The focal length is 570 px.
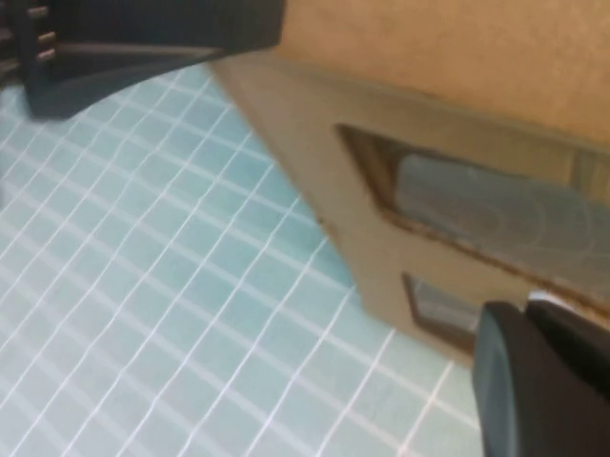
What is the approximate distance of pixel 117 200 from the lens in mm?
634

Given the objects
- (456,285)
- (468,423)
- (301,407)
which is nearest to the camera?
(456,285)

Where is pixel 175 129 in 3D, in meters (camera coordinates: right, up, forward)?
(-0.138, 0.121, 0.658)

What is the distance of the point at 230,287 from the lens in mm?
521

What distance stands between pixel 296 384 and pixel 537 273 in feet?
0.847

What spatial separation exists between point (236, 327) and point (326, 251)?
0.333 feet

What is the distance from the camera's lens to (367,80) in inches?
7.03

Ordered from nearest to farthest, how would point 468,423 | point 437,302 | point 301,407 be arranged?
point 437,302 → point 468,423 → point 301,407

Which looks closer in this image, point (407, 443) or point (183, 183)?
point (407, 443)

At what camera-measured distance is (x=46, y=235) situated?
25.55 inches

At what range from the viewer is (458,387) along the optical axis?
16.00 inches

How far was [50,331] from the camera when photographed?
57.4 cm

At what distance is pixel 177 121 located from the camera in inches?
26.12

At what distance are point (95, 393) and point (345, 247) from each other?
310mm

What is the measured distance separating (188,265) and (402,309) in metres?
0.243

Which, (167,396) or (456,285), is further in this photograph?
(167,396)

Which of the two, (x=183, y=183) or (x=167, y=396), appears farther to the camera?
(x=183, y=183)

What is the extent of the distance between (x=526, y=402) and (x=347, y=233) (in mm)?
256

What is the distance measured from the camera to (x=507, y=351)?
83 millimetres

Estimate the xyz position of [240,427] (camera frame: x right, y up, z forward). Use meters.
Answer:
(-0.044, -0.151, 0.453)

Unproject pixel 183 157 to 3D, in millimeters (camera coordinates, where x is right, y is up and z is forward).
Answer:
(-124, 85, 629)

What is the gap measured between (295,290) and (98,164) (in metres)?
0.323

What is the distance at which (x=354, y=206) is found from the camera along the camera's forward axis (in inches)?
10.64
